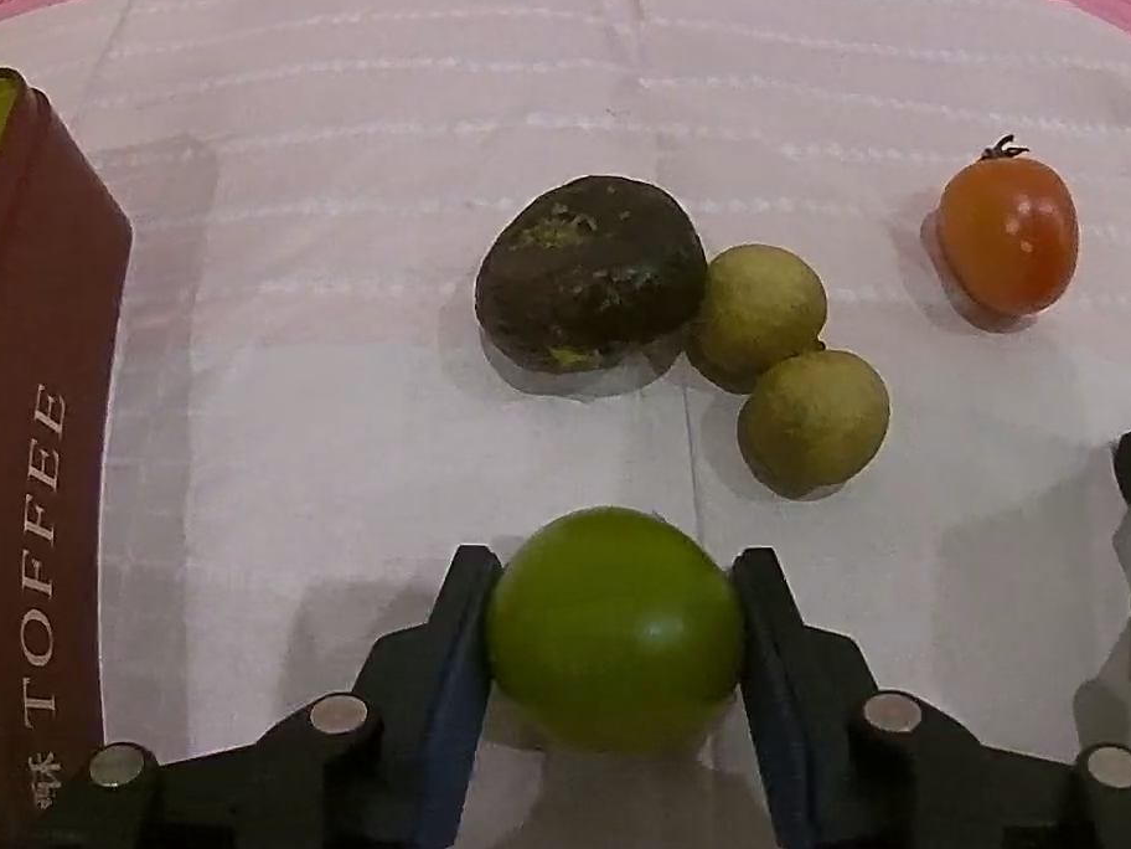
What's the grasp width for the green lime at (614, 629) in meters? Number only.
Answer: 0.036
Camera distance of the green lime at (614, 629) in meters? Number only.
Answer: 0.095
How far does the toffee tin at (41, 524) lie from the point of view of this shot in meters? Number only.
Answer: 0.104
